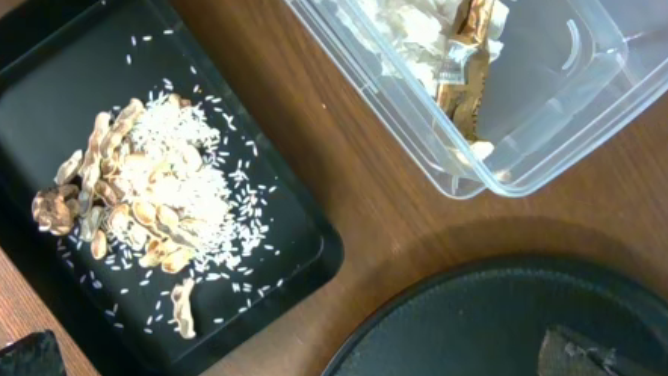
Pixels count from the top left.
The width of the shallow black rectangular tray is 19.2 cm.
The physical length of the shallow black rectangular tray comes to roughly 28.0 cm.
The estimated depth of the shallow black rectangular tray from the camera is 35.8 cm.
